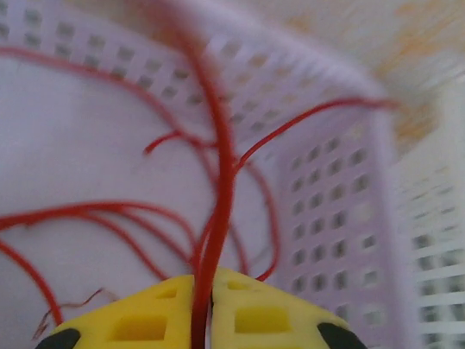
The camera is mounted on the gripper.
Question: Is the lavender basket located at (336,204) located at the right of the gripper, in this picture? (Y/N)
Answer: Y

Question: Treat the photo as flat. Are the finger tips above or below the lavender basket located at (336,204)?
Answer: In the photo, the finger tips are below the lavender basket located at (336,204).

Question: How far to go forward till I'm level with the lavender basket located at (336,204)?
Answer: About 80 mm along the axis.

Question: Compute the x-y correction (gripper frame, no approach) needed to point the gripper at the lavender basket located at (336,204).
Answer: You'd move 67 mm to the right and 24 mm down.

